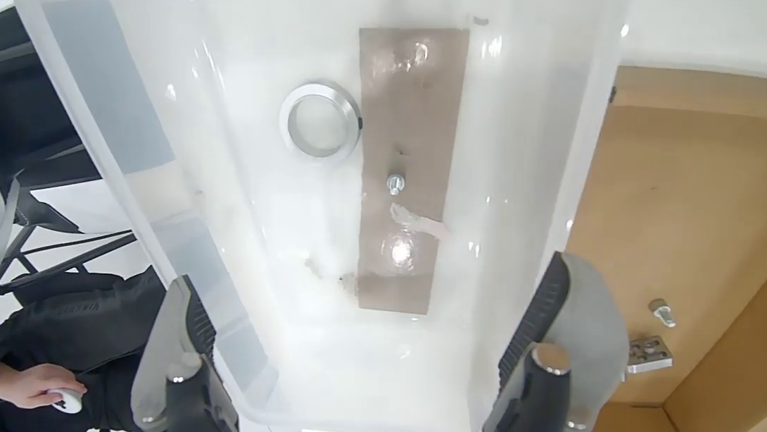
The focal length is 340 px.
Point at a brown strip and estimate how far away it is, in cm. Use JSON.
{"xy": [412, 111], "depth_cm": 20.7}
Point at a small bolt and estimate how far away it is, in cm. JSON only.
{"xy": [396, 183], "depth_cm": 23.1}
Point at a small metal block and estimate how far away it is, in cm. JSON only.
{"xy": [648, 350], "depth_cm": 27.8}
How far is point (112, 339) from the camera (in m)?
0.773
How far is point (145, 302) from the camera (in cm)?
75.1
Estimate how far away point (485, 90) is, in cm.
19.5
